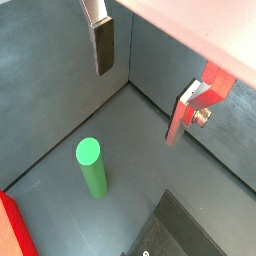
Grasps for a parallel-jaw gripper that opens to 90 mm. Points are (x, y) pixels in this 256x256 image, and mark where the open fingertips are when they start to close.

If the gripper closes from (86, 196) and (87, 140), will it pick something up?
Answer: Yes

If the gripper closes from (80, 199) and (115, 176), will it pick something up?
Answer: No

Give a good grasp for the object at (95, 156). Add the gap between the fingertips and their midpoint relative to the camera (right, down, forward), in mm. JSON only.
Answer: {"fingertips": [[74, 174], [108, 156]], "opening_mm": 54, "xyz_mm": [-49, 40, 234]}

